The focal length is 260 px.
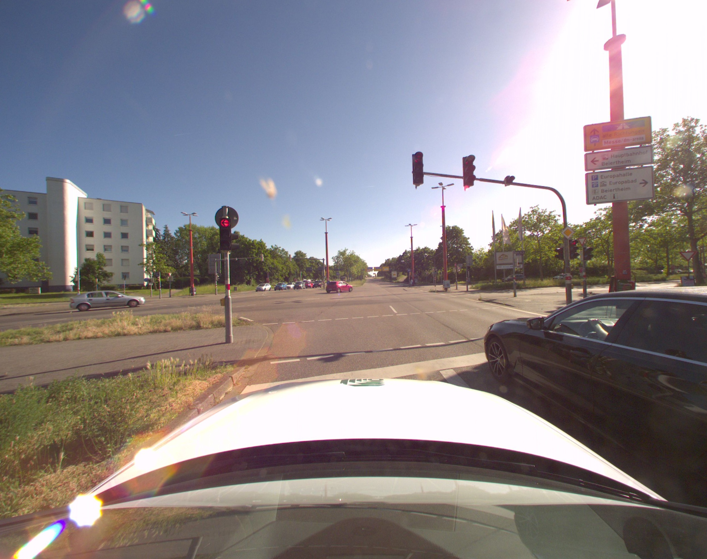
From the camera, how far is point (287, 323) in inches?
393

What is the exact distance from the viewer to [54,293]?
155 feet

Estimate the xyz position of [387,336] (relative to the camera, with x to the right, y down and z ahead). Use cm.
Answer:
(79, 157, 722)

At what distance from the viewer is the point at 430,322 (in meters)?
9.41

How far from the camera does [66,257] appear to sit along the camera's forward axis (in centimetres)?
4818

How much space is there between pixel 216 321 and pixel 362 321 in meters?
5.38

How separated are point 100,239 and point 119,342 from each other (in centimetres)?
6568

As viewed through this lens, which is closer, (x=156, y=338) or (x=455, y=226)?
(x=156, y=338)

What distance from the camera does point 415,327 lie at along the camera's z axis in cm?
841

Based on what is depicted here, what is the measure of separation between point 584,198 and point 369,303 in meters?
11.5

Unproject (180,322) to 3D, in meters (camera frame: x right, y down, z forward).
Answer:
(-6.38, 1.58, 9.50)

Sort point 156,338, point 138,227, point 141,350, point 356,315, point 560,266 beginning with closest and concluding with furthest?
point 141,350, point 156,338, point 356,315, point 138,227, point 560,266

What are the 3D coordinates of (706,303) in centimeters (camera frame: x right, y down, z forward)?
(227, 16, 173)

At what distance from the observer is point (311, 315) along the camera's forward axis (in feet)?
39.4

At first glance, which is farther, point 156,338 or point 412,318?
point 412,318

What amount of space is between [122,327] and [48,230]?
61225mm

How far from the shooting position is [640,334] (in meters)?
2.24

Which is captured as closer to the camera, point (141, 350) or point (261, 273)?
point (141, 350)

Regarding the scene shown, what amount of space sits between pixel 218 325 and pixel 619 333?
1030 cm

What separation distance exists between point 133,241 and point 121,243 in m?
1.95

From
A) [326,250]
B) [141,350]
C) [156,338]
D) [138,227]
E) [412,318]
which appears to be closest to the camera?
[141,350]

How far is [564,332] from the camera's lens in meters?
2.78

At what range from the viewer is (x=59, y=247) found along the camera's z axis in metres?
47.7
